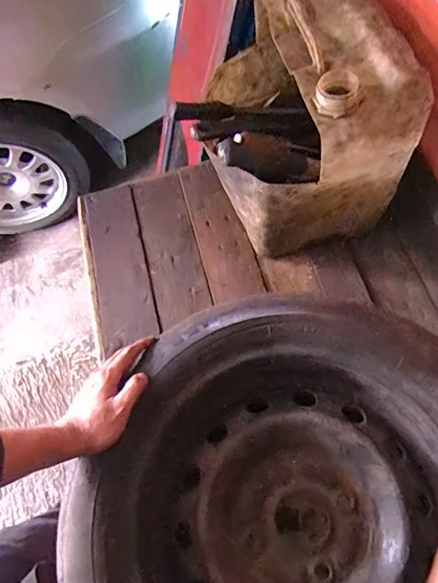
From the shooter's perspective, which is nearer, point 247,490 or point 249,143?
point 247,490

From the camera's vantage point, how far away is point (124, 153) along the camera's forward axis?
160.2 centimetres

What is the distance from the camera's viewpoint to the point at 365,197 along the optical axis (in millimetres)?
694

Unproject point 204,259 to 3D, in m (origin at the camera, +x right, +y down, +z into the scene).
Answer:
(-0.026, -0.058, 0.828)

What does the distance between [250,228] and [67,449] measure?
1.409 ft

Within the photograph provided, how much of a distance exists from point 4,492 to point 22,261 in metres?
0.800

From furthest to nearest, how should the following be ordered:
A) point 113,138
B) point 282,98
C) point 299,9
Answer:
point 113,138 → point 282,98 → point 299,9

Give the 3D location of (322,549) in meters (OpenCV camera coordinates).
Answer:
(0.116, 0.291, 0.511)

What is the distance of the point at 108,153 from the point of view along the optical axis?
5.072ft

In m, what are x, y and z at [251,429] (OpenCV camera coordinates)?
(0.040, 0.171, 0.559)

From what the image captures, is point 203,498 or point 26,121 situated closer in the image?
point 203,498

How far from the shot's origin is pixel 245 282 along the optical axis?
0.803 meters

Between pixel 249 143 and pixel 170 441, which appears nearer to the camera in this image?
pixel 170 441

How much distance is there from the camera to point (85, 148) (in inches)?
58.96

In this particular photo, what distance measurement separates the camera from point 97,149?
1.511 meters

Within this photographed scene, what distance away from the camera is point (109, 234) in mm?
860

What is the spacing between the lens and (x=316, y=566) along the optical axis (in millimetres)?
501

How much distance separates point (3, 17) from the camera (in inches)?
36.53

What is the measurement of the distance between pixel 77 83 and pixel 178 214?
798 millimetres

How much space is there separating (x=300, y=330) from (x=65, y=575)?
0.371m

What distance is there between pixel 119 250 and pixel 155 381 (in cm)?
36.5

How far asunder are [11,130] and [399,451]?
132.6cm

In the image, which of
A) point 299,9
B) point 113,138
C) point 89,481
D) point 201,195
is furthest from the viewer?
point 113,138
